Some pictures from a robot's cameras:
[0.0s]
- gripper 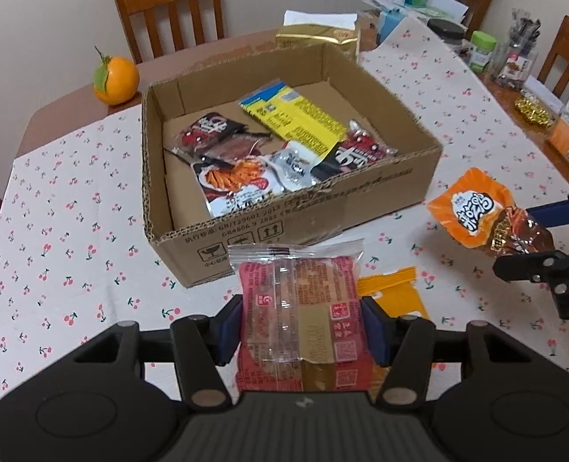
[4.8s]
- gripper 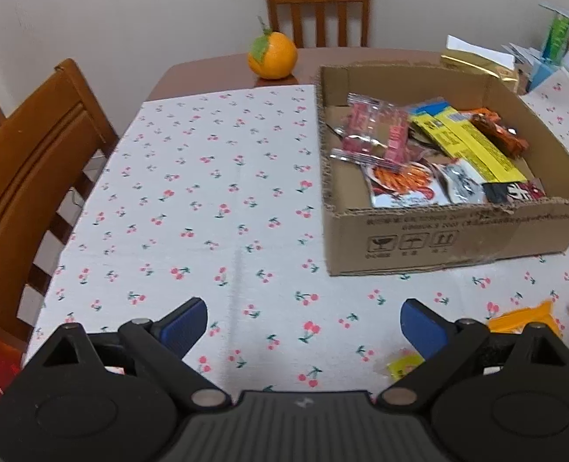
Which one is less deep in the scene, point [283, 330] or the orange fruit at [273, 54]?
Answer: point [283, 330]
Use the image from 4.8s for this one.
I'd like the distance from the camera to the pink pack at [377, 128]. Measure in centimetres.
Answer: 29.8 cm
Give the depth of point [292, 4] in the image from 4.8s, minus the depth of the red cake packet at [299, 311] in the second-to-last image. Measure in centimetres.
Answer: 82.7 cm
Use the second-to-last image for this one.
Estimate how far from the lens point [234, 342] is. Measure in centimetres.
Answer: 12.2 cm
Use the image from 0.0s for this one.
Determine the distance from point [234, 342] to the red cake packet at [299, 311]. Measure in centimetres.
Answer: 3.3 cm
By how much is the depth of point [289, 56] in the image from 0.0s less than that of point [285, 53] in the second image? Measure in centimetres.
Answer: 6.1 cm
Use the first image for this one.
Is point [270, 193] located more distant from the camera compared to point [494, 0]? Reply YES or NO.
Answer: NO
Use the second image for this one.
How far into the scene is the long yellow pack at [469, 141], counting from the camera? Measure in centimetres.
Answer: 30.7 cm
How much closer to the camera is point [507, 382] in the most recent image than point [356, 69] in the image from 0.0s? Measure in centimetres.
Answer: 29.4 cm
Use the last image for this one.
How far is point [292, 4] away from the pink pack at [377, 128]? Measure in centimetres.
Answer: 98.4 cm
